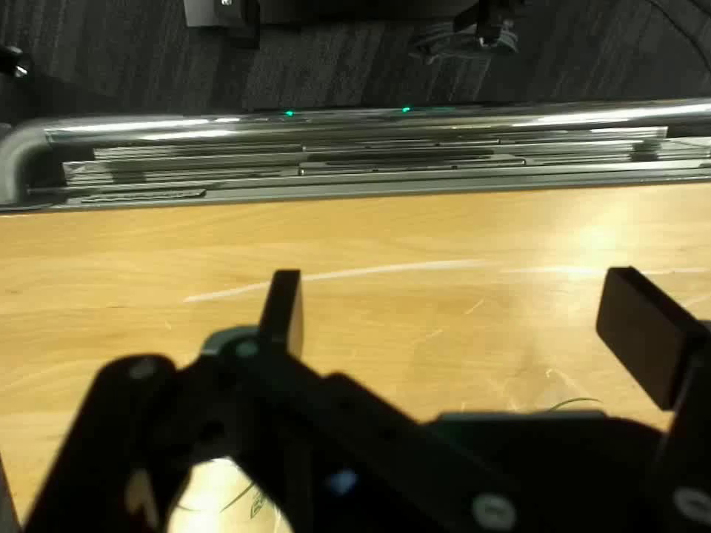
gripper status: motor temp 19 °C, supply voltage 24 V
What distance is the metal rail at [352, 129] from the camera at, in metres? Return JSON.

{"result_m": 0.422}

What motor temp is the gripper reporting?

The gripper reports a motor temp of 19 °C.

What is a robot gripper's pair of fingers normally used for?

They close on objects to grasp, hold and move them.

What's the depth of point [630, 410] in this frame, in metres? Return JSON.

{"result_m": 0.475}

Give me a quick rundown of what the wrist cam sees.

The view looks down on a scratched, light wooden surface with a shiny metal rail along its far side and dark flooring beyond. Dark gripper parts fill much of the foreground, and nothing is visible between the fingers.

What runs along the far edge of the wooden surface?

A shiny metal rail runs along the far edge of the wooden surface.

